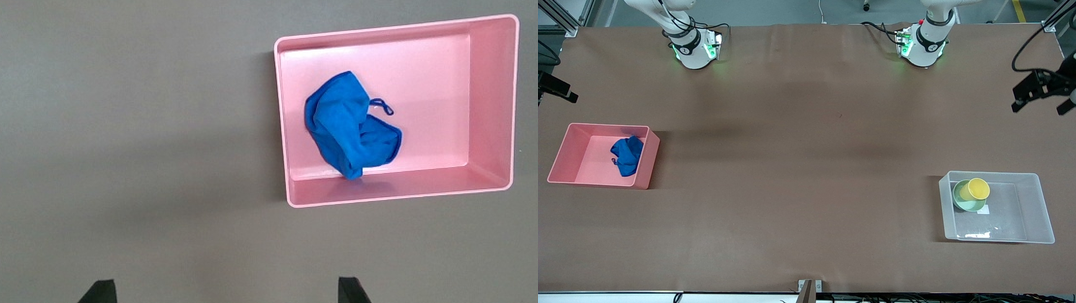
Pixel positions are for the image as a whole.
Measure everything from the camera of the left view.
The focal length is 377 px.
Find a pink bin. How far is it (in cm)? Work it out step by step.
Pixel: (493, 98)
Opposite edges: (281, 122), (515, 101)
Apparent span = sqrt((515 - 281)**2 + (122 - 101)**2) = 235 px
Physical span ~ 33.5 cm
Distance = focal length * physical span / apparent span = 377 * 33.5 / 235 = 53.7 cm
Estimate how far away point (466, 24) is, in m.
0.520
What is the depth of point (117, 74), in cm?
61.6
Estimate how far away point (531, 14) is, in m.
0.572
